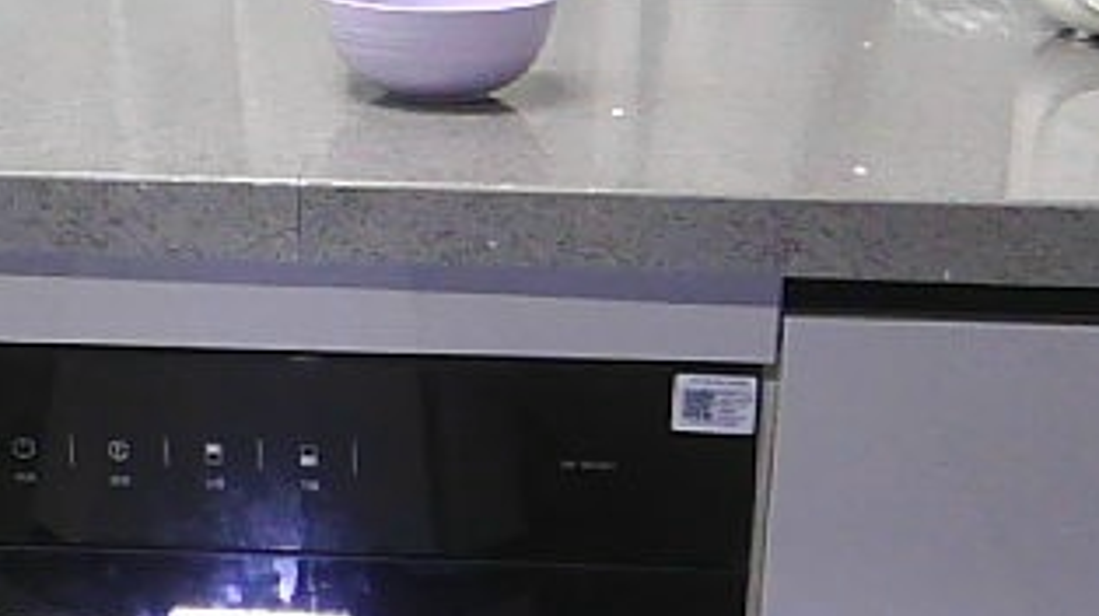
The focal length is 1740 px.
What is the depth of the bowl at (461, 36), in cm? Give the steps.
Actual span ≈ 11.2 cm
Edges: (334, 36), (544, 36)
Span in the image = 544 − 334 = 210 px
Distance from the camera = focal length × actual span ÷ span in the image = 1740 × 11.2 ÷ 210 = 92.8 cm
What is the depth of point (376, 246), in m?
0.80
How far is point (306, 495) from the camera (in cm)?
86.5
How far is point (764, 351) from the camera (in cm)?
82.8
